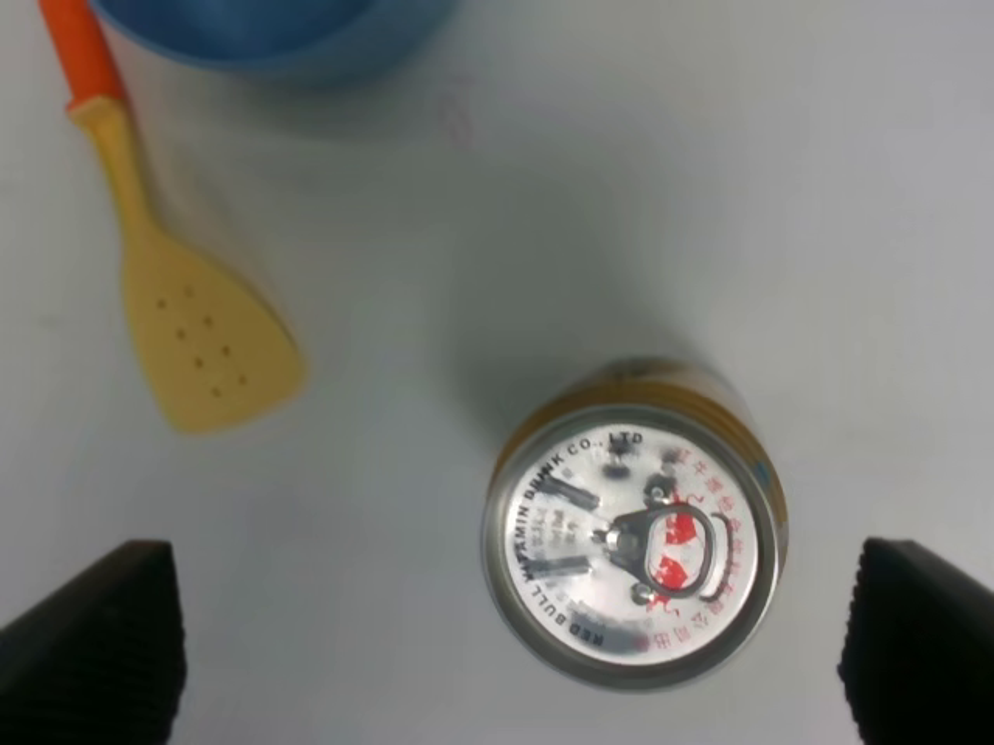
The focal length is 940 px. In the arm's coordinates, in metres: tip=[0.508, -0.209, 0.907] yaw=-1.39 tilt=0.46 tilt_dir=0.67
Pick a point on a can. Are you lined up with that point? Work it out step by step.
Can: pixel (636, 520)
Going straight down, the gripper lands at: (581, 525)
Offset right in the picture ≈ 0.010 m
Offset up in the picture ≈ 0.001 m
Picture right, in the arm's axes = (cos(yaw), sin(yaw)) = (cos(-1.39), sin(-1.39)) = (0.180, -0.984)
Picture up, in the arm's axes = (-sin(yaw), cos(yaw)) = (0.984, 0.180)
Move = offset right * picture right + offset up * picture up = 0.010 * (0.180, -0.984) + 0.001 * (0.984, 0.180) = (0.003, -0.010) m
Target = tip + move = (0.508, -0.209) + (0.003, -0.010) = (0.511, -0.219) m
Length of the move = sqrt(0.003^2 + (-0.010)^2) = 0.010 m
Lined up (within 0.02 m)? 0.010 < 0.02, so yes
